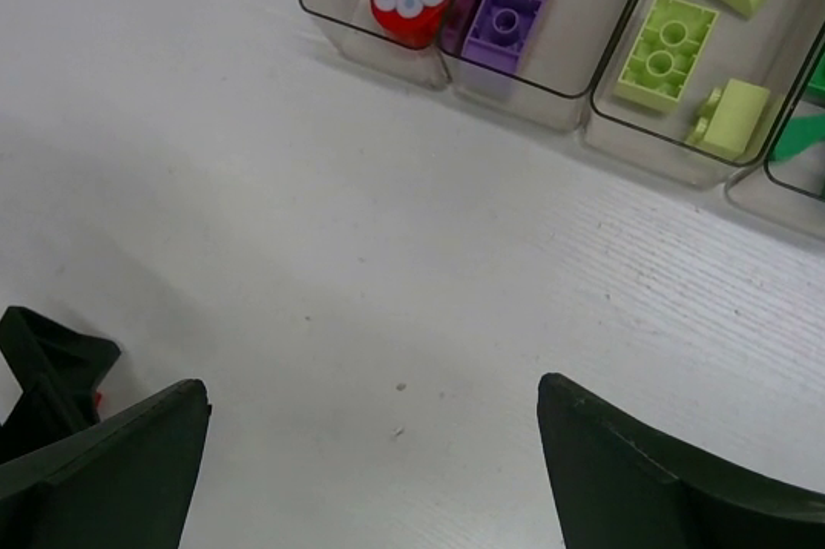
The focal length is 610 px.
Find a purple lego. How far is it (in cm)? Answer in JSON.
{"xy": [514, 0], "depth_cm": 31.9}
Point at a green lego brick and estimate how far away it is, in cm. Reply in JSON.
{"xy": [670, 42], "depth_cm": 30.8}
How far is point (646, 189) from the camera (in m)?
0.32
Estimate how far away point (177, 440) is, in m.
0.13
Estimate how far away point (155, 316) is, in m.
0.40
